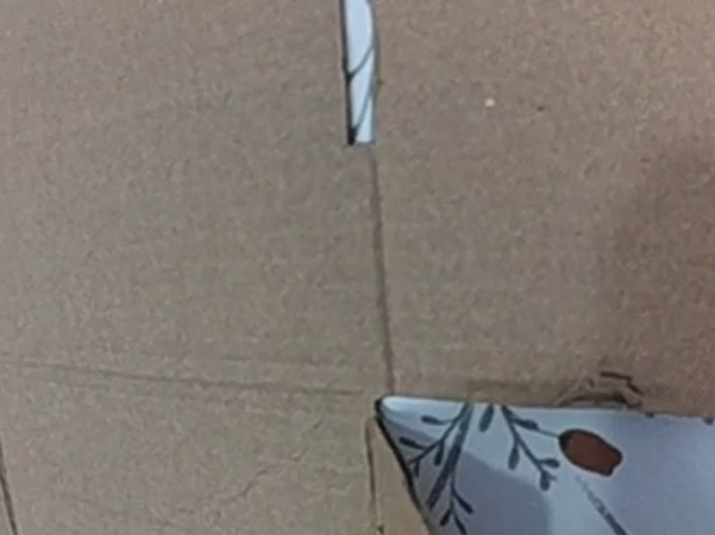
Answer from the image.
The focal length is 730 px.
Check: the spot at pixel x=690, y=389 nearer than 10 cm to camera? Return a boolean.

true

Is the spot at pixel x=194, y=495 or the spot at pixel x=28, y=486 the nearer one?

the spot at pixel x=194, y=495

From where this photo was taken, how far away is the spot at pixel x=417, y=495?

10.2 cm

